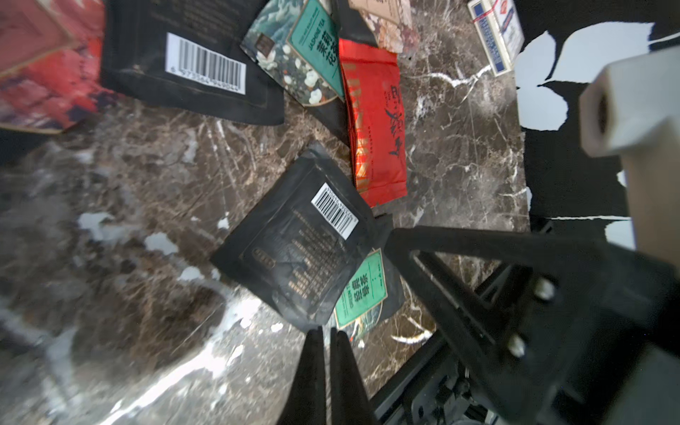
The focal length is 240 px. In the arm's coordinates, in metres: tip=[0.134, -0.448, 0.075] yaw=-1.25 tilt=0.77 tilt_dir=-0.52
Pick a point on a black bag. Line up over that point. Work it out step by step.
Black bag: at (175, 61)
Going straight down, the gripper lands at: (280, 300)
Offset right in the picture ~ -0.052 m
Offset up in the picture ~ 0.113 m
Picture right, in the arm's axes = (cos(yaw), sin(yaw)) = (cos(-1.25), sin(-1.25)) = (0.315, -0.949)
Picture up, in the arm's axes = (-sin(yaw), cos(yaw)) = (0.949, 0.315)
Move = offset right * picture right + offset up * picture up = -0.052 * (0.315, -0.949) + 0.113 * (0.949, 0.315) = (0.091, 0.085) m
Target = tip + move = (0.134, -0.448) + (0.091, 0.085) = (0.225, -0.363) m
Distance to move = sqrt(0.091**2 + 0.085**2) = 0.125 m
Already lined up (within 0.02 m)? 0.125 >= 0.02, so no
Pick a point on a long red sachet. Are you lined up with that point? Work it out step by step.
Long red sachet: at (369, 67)
Going straight down, the gripper lands at: (280, 300)
Offset right in the picture ~ 0.058 m
Offset up in the picture ~ 0.140 m
Picture right, in the arm's axes = (cos(yaw), sin(yaw)) = (cos(-1.25), sin(-1.25)) = (0.315, -0.949)
Picture up, in the arm's axes = (-sin(yaw), cos(yaw)) = (0.949, 0.315)
Move = offset right * picture right + offset up * picture up = 0.058 * (0.315, -0.949) + 0.140 * (0.949, 0.315) = (0.151, -0.011) m
Target = tip + move = (0.134, -0.448) + (0.151, -0.011) = (0.285, -0.459) m
Distance to move = sqrt(0.151**2 + (-0.011)**2) = 0.151 m
Lined up (within 0.02 m)? 0.151 >= 0.02, so no
